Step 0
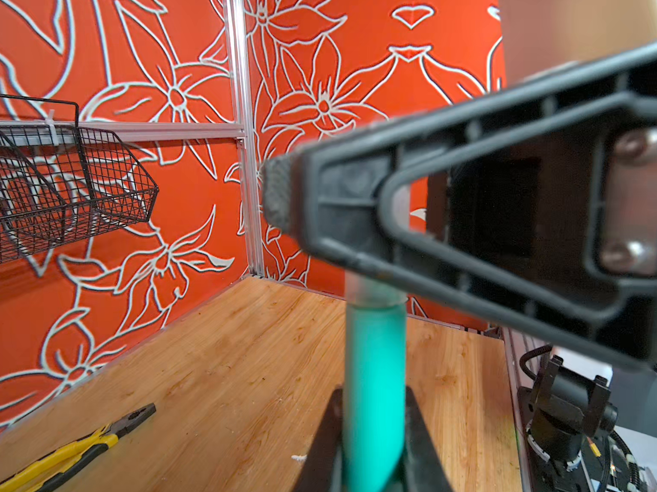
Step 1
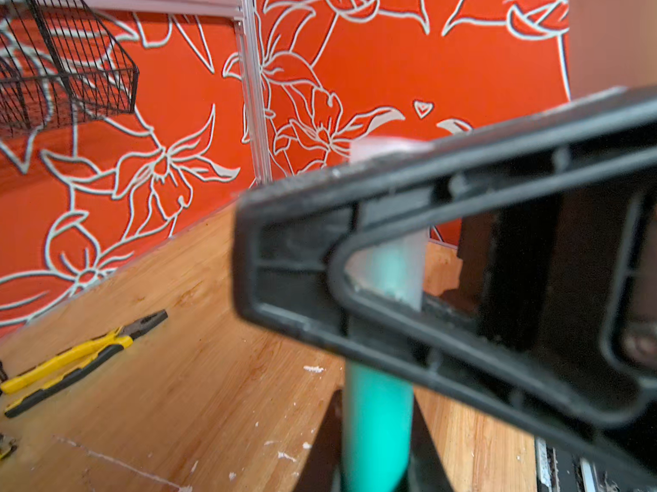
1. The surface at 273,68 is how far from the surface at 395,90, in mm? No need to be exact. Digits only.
314
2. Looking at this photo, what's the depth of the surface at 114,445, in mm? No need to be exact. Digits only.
363
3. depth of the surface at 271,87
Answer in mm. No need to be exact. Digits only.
749
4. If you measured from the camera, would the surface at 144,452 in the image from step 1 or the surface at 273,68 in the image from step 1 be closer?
surface at 144,452 in the image from step 1
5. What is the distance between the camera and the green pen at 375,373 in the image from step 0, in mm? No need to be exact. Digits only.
63
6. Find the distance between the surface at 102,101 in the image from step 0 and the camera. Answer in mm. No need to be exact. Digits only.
544
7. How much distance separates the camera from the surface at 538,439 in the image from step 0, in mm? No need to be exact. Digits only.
385
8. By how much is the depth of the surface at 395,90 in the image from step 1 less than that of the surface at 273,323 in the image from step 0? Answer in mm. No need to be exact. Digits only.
97
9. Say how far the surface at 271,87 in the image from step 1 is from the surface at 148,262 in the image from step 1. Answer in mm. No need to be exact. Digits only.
474
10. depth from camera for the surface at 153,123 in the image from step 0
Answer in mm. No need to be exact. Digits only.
613
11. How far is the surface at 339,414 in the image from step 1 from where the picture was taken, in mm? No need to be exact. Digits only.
83
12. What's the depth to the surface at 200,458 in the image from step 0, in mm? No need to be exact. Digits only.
436
